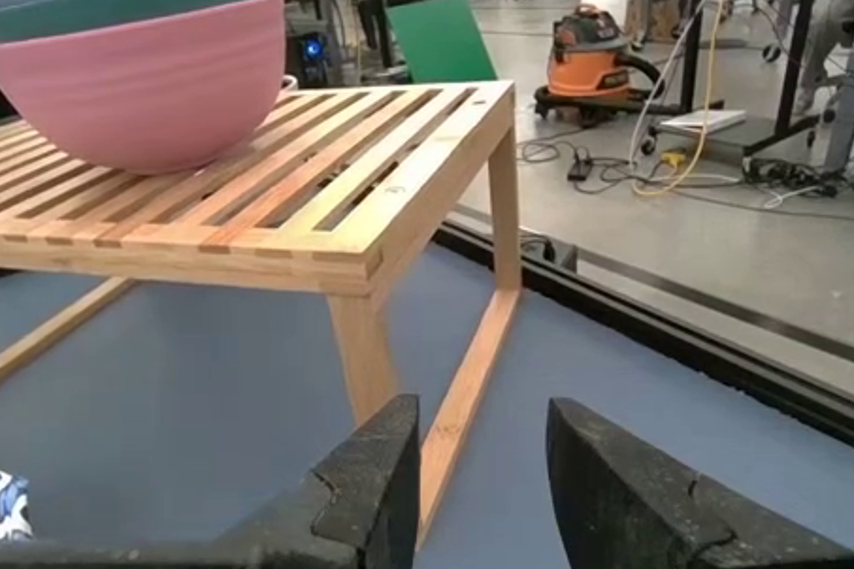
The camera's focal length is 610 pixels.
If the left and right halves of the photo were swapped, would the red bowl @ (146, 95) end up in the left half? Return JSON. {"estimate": "no"}
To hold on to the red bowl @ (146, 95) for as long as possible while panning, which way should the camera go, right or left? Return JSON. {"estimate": "left"}
